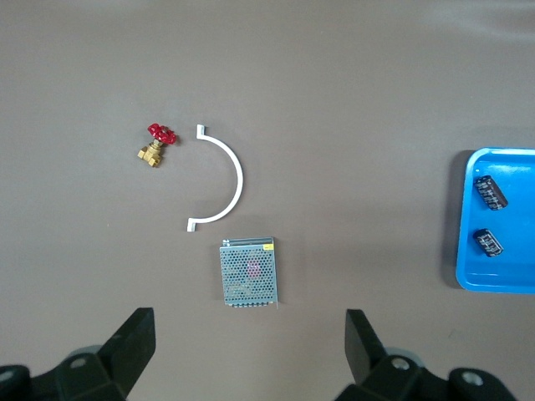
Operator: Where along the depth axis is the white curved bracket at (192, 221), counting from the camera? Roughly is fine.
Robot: Roughly 60 centimeters
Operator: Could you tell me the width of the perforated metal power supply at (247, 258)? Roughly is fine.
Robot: Roughly 10 centimeters
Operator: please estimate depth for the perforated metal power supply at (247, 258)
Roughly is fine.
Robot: Roughly 59 centimeters
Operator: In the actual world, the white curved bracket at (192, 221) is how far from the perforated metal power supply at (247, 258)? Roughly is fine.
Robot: Roughly 12 centimeters
